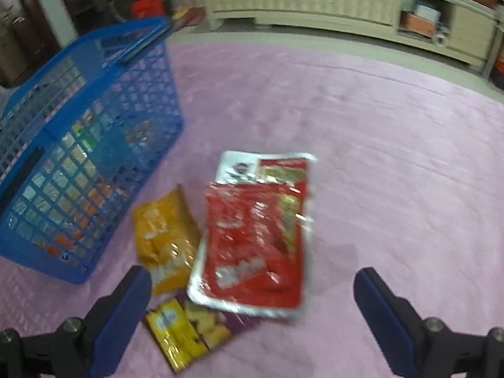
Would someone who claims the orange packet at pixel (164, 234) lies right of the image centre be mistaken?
Yes.
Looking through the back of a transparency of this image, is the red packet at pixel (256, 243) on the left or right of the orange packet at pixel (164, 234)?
Left.
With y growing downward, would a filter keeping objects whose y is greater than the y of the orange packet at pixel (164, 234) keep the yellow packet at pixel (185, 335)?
Yes.
